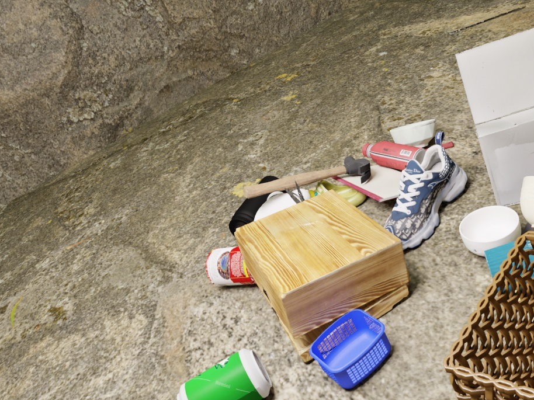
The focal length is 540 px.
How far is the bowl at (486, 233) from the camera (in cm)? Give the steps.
Edges: (463, 242), (517, 213)
Real span ≈ 11.0 cm
Span in the image = √((517 − 463)² + (242 − 213)²) = 61 px
Depth = focal length × real span ÷ span in the image = 540 × 11.0 ÷ 61 = 97.4 cm
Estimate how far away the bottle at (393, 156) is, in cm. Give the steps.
Edges: (361, 148), (422, 161)
Real span ≈ 15.2 cm
Span in the image = √((422 − 361)² + (161 − 148)²) = 62 px
Depth = focal length × real span ÷ span in the image = 540 × 15.2 ÷ 62 = 132.4 cm
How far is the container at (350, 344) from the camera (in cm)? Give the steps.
Edges: (324, 372), (381, 322)
Real span ≈ 12.2 cm
Span in the image = √((381 − 324)² + (372 − 322)²) = 76 px
Depth = focal length × real span ÷ span in the image = 540 × 12.2 ÷ 76 = 86.7 cm
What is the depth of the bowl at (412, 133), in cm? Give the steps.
Edges: (393, 140), (435, 130)
Real span ≈ 10.8 cm
Span in the image = √((435 − 393)² + (140 − 130)²) = 43 px
Depth = focal length × real span ÷ span in the image = 540 × 10.8 ÷ 43 = 135.6 cm
